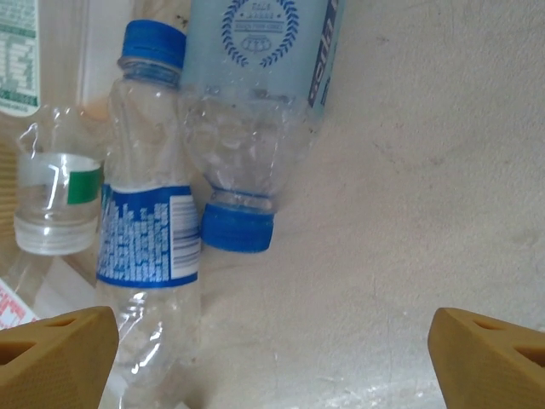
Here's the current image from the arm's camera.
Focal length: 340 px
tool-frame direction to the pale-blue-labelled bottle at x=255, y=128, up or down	Up.
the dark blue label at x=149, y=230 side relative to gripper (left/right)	Left.
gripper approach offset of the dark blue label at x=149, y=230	43 mm.
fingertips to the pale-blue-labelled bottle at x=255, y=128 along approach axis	57 mm.
